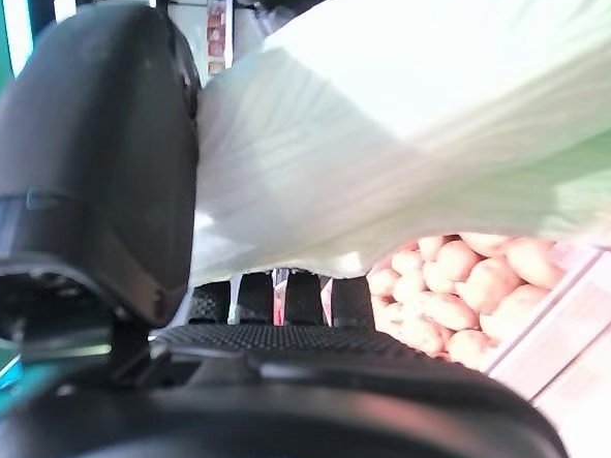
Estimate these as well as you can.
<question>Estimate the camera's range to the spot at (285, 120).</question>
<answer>The camera is separated from the spot at (285, 120) by 87 mm.</answer>
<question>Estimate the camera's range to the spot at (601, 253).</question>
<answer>The camera is separated from the spot at (601, 253) by 343 mm.</answer>
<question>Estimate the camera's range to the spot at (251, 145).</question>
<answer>The camera is separated from the spot at (251, 145) by 85 mm.</answer>
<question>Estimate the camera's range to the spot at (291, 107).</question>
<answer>The camera is separated from the spot at (291, 107) by 87 mm.</answer>
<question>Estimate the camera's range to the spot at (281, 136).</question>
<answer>The camera is separated from the spot at (281, 136) by 86 mm.</answer>
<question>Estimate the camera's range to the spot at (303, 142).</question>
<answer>The camera is separated from the spot at (303, 142) by 87 mm.</answer>
